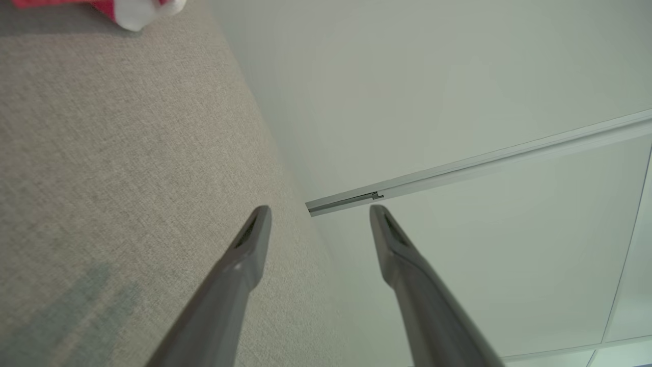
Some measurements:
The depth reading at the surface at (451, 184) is 0.755 m.
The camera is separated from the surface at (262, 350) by 0.221 m.
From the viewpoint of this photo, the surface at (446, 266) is 0.911 m away.
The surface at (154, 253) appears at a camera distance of 0.152 m.
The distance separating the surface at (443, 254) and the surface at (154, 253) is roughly 0.919 m.
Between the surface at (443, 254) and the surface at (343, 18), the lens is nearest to the surface at (343, 18).
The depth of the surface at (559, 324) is 1.008 m.
